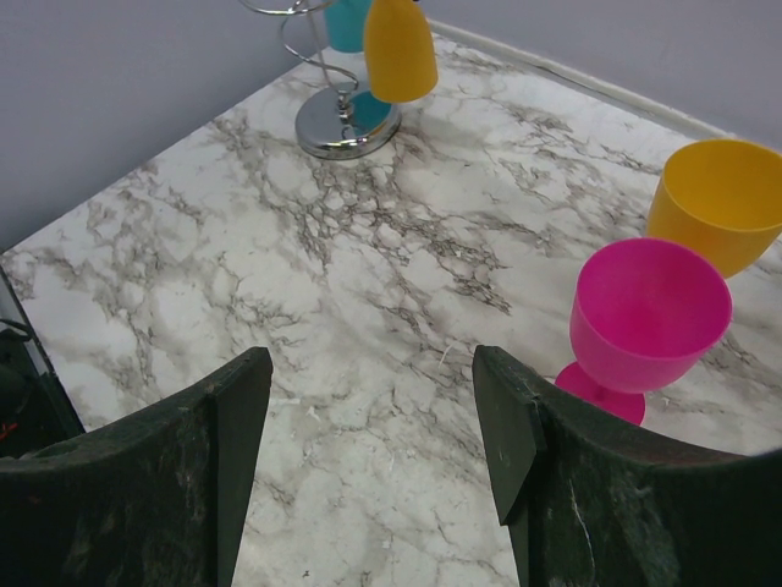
<question>Is the yellow cup near (717, 198) closest to the right or left edge of the photo?
A) left
B) right</question>
<answer>B</answer>
<question>With sorted(objs, key=lambda o: o.x), would the pink plastic cup near (653, 306) appear before or after a detection at the image's centre column?
A) before
B) after</question>
<answer>B</answer>
